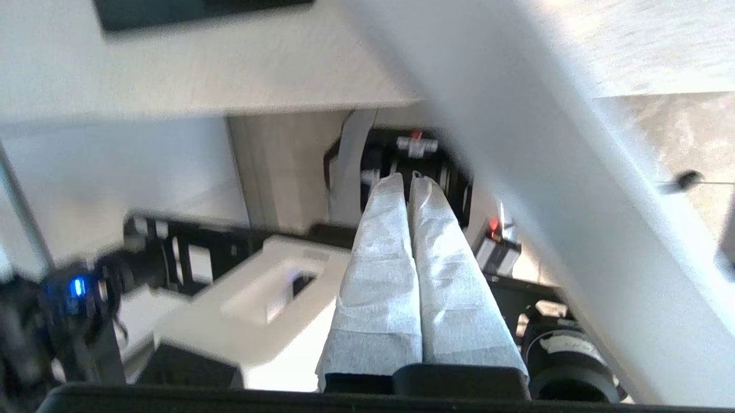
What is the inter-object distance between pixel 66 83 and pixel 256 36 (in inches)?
13.39

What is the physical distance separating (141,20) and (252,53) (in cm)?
15.7

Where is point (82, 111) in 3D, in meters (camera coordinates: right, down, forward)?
(-0.420, -0.140, 0.535)

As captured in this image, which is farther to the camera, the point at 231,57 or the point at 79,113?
the point at 79,113

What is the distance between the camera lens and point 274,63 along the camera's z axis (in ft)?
1.311

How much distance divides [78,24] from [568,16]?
574mm

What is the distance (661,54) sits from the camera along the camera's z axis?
0.939ft

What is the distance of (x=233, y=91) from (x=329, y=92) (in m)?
0.123

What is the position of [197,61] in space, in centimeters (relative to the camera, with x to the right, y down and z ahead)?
(-20.3, -17.2, 43.3)

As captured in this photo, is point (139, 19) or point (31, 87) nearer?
point (139, 19)

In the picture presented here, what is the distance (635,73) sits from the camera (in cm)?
29.7

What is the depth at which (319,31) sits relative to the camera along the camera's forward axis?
36.8 centimetres

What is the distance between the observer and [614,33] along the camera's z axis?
29.1cm

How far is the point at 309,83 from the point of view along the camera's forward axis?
1.295 ft

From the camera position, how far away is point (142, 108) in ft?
1.612

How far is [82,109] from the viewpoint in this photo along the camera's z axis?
0.534 metres

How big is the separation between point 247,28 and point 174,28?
10.0cm

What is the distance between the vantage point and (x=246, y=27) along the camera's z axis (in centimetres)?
39.4

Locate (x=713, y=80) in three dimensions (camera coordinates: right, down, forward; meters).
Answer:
(0.266, -0.098, 0.283)

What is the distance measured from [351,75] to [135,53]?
0.295 metres
